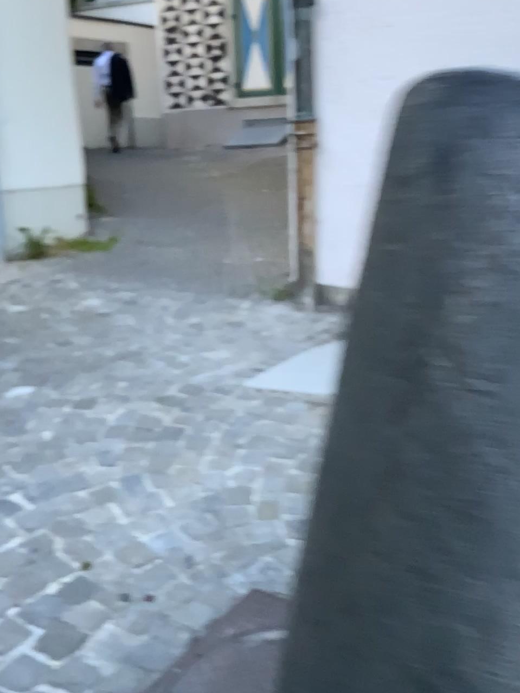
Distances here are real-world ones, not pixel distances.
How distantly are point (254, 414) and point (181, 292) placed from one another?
177 cm

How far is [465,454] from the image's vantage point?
0.63m

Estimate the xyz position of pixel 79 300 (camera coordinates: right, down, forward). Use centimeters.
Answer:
(-94, -24, 451)

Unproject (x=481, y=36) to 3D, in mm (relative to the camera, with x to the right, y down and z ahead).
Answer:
(951, -1332, 3788)

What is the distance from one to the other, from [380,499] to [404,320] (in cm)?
14

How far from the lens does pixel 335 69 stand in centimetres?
418

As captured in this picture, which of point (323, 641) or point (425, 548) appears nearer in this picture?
point (425, 548)

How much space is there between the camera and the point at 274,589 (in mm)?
2162

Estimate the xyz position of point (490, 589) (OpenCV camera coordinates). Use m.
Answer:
(0.16, 0.17, 0.61)

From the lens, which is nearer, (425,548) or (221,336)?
(425,548)

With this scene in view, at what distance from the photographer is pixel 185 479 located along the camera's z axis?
2.59 meters

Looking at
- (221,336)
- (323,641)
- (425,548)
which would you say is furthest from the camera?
(221,336)

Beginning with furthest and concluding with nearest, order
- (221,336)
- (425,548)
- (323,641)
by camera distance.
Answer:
(221,336) > (323,641) > (425,548)

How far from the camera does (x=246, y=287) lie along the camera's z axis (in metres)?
4.67

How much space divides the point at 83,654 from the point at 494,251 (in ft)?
5.08

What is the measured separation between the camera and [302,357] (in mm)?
3467

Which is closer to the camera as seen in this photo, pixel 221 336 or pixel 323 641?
pixel 323 641

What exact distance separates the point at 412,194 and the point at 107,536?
182cm

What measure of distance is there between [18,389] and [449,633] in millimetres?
2803

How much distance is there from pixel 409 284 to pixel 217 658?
1413 mm

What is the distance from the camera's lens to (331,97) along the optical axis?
4.21 metres

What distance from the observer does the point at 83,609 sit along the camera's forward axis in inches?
79.8

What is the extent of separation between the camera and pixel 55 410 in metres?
3.05
